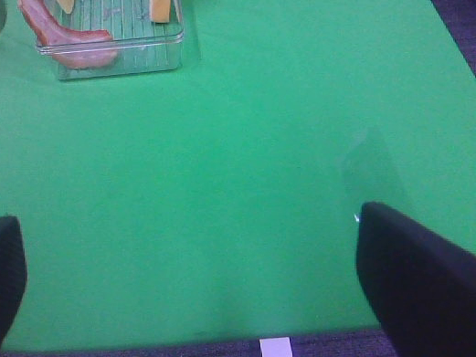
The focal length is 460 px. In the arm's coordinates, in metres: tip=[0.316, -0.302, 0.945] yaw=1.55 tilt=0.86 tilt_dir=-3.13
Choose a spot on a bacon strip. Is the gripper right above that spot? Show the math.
Bacon strip: at (50, 33)
Where the gripper would land: (186, 322)
Offset right in the image ~ -0.123 m
Offset up in the image ~ 0.241 m
Image right, in the arm's axes = (cos(yaw), sin(yaw)) = (cos(1.55), sin(1.55)) = (0.021, 1.000)
Image up, in the arm's axes = (-sin(yaw), cos(yaw)) = (-1.000, 0.021)
Move = offset right * image right + offset up * image up = -0.123 * (0.021, 1.000) + 0.241 * (-1.000, 0.021) = (-0.244, -0.118) m
New position = tip + move = (0.316, -0.302) + (-0.244, -0.118) = (0.072, -0.420) m
Length of the move = sqrt((-0.244)**2 + (-0.118)**2) = 0.271 m
Lined up (within 0.02 m)? 0.271 >= 0.02, so no
